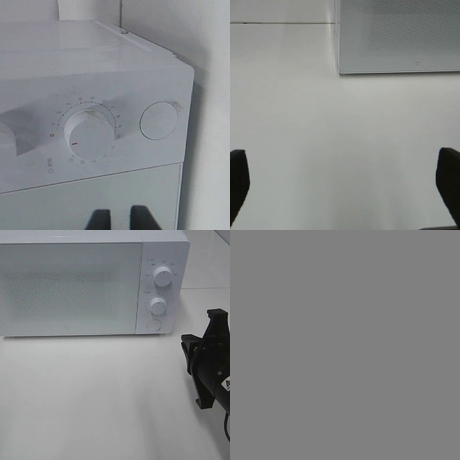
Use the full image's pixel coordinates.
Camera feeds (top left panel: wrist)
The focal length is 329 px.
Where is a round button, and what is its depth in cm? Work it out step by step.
Location: (159, 120)
Edges: (159, 101), (159, 139)
Apparent size = 139 - 101 = 38 px
Actual size ≈ 3.4 cm
Distance = focal length * actual size / apparent size = 329 * 3.4 / 38 = 29.4 cm
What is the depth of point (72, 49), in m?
0.310
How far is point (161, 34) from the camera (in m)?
0.352
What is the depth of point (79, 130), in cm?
24.5
